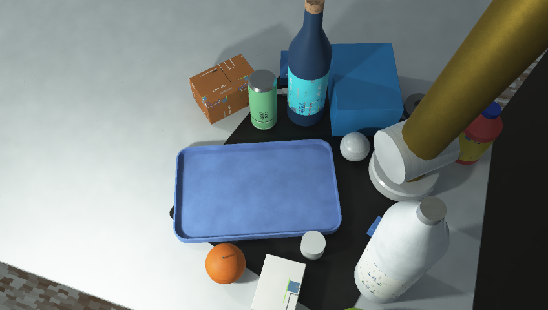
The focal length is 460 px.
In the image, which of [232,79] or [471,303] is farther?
[232,79]

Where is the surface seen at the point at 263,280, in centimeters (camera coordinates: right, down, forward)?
(-1.8, 20.7, 75.7)

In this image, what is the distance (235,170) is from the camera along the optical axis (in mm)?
889

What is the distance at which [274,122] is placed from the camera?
0.927 meters

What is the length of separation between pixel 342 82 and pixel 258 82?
16.6 cm

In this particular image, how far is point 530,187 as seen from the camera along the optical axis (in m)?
1.241

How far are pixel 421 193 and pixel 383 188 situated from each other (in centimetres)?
6.6

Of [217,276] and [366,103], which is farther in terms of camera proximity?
[366,103]

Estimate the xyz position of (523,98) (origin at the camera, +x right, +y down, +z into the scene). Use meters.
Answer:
(0.819, -0.186, 1.509)

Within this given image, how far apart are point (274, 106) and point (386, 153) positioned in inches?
9.05

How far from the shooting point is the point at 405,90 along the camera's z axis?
3.229ft

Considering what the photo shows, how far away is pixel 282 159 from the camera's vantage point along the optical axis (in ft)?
2.953

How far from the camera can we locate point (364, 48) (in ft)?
3.009

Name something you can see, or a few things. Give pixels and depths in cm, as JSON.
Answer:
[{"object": "cylinder", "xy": [313, 245], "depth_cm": 78.4}, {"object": "tray", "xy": [255, 191], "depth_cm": 86.7}, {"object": "bottle", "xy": [309, 68], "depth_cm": 78.0}, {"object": "box", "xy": [222, 88], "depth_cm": 90.3}]

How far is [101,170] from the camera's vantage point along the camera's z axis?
0.897 meters

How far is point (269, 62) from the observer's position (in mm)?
1023

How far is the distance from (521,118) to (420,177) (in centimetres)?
84.2

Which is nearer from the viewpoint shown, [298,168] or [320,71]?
[320,71]
